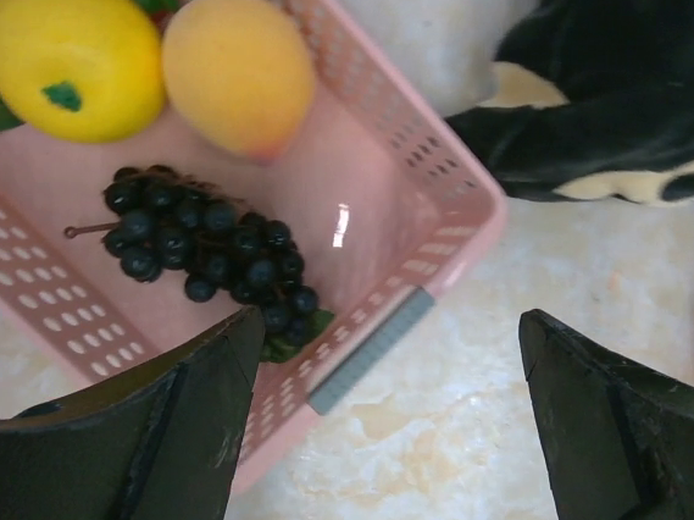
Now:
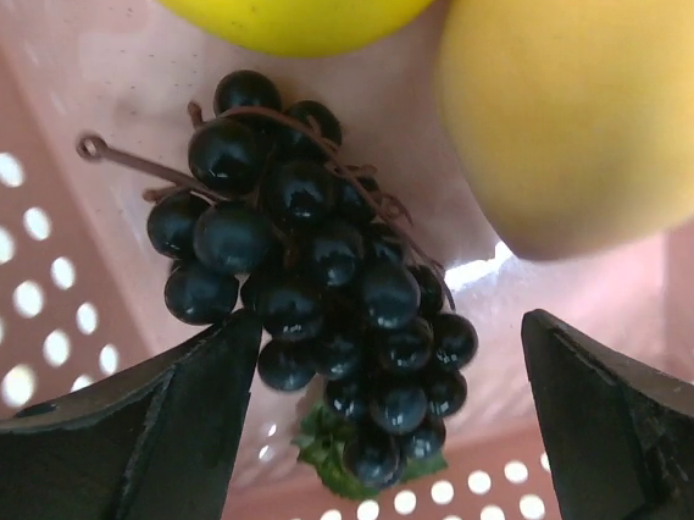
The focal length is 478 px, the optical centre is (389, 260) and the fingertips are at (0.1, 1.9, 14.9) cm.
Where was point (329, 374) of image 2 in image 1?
[217, 277]
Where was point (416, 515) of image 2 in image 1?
[332, 354]
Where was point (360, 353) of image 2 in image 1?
[228, 258]
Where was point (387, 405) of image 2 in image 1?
[251, 271]
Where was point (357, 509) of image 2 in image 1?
[299, 369]
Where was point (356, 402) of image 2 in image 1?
[246, 290]
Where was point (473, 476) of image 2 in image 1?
[354, 314]
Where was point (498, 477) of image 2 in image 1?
[368, 307]
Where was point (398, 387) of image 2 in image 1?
[254, 262]
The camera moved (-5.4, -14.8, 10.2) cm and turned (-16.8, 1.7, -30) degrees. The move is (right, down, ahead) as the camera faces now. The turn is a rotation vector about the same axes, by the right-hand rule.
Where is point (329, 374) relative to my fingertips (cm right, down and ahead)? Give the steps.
In image 1: (217, 277)
Lens distortion: small
Without the rotation = (217, 277) rotated by (16.8, -1.7, 30) degrees = (244, 39)
Disparity in y = 39 − 374 = -335 px
Pixels from centre = 39 − 260 = -221 px
Depth = (focal length × move down − pixels from centre × move ahead) ÷ disparity = (478 × (-14.8) − (-221) × 10.2) ÷ (-335) = (-7074.4 − (-2254.2)) ÷ (-335) = -4820.2 ÷ (-335) = 14.4 cm
Right of the camera = (x − centre x) × depth ÷ focal length = (329 − 389) × 14.4 ÷ 478 = -1.8 cm
Down from the camera = (y − centre y) × depth ÷ focal length = (374 − 260) × 14.4 ÷ 478 = 3.4 cm
Offset = (right, down, depth) − fingertips = (-1.8, 3.4, 14.4) − (0.1, 1.9, 14.9) = (-1.9, 1.5, -0.5) cm
Is that point where the fingertips would close? yes
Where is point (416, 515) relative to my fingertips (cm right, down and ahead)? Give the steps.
In image 1: (332, 354)
Lens distortion: small
Without the rotation = (332, 354) rotated by (16.8, -1.7, 30) degrees = (315, 174)
Disparity in y = 174 − 515 = -341 px
Pixels from centre = 174 − 260 = -86 px
Depth = (focal length × move down − pixels from centre × move ahead) ÷ disparity = (478 × (-14.8) − (-86) × 10.2) ÷ (-341) = (-7074.4 − (-877.2)) ÷ (-341) = -6197.2 ÷ (-341) = 18.2 cm
Right of the camera = (x − centre x) × depth ÷ focal length = (416 − 389) × 18.2 ÷ 478 = 1.0 cm
Down from the camera = (y − centre y) × depth ÷ focal length = (515 − 260) × 18.2 ÷ 478 = 9.7 cm
Offset = (right, down, depth) − fingertips = (1.0, 9.7, 18.2) − (0.1, 1.9, 14.9) = (0.9, 7.8, 3.3) cm
Is that point where the fingertips would close? no
